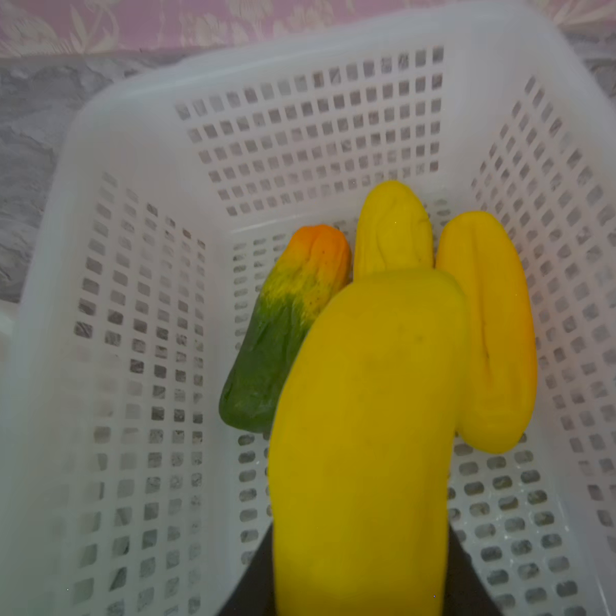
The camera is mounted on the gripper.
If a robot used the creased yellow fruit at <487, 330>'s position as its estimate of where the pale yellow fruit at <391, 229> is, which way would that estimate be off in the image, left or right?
right

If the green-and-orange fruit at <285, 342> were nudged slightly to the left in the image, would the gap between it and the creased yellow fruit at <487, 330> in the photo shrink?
no

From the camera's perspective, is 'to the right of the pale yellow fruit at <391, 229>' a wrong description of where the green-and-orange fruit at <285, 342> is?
yes

